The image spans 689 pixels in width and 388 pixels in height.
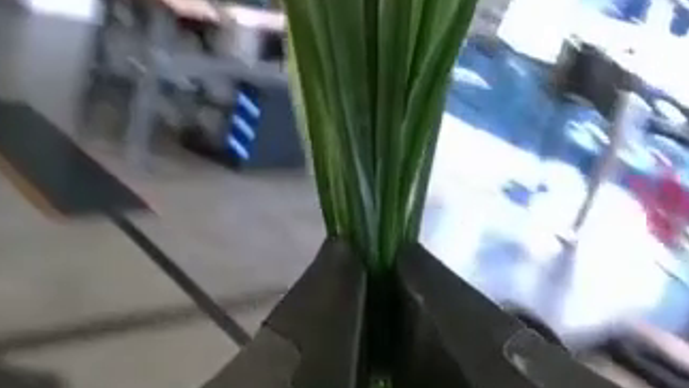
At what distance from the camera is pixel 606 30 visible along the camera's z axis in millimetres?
3640

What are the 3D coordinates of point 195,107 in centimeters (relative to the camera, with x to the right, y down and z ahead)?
(-77.7, -45.0, 354.3)

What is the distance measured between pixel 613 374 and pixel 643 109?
121.93 inches

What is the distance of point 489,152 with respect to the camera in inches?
160.33

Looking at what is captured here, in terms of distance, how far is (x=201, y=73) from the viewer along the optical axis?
324.5 cm

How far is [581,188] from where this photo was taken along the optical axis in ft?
12.429

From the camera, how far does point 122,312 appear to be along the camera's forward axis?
2051 millimetres

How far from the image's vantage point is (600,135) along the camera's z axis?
3.707 meters

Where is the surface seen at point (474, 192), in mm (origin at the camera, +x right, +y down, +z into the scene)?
(761, -11, 4115)

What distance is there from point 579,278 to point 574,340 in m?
2.600

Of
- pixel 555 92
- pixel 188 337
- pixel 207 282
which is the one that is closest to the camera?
pixel 188 337

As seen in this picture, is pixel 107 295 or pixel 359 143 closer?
pixel 359 143

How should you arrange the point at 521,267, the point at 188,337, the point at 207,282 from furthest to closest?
the point at 521,267
the point at 207,282
the point at 188,337

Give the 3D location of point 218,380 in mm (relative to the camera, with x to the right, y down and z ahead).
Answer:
(-12, 17, 66)

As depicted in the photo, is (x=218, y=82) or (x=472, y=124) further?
(x=472, y=124)

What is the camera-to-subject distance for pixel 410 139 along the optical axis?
0.097m

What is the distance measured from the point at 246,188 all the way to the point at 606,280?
5.817 ft

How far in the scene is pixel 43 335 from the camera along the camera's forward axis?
1.842m

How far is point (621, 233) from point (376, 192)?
3.874 meters

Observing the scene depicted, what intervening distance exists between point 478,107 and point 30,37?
2.791 meters

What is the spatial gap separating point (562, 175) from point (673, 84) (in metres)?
0.725

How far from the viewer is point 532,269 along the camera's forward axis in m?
3.242

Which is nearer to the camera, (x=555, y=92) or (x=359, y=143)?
(x=359, y=143)
